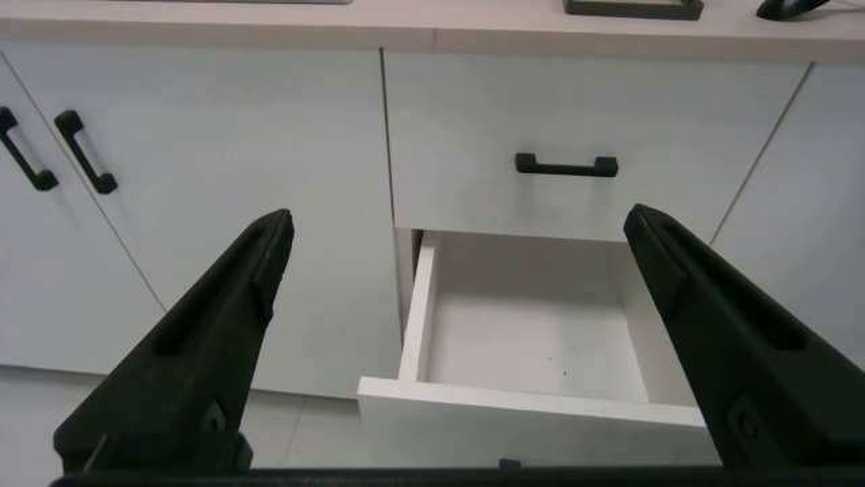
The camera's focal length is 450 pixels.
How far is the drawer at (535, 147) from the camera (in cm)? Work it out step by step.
Real size ~ 36.2 cm
Edge pixels: (391, 143), (757, 154)
Apparent size = sqrt((757 - 391)**2 + (154 - 143)**2) = 366 px
Depth = focal length * real size / apparent size = 450 * 36.2 / 366 = 44.5 cm
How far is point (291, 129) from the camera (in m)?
0.460
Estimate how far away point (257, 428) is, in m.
0.883
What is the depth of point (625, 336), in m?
0.624
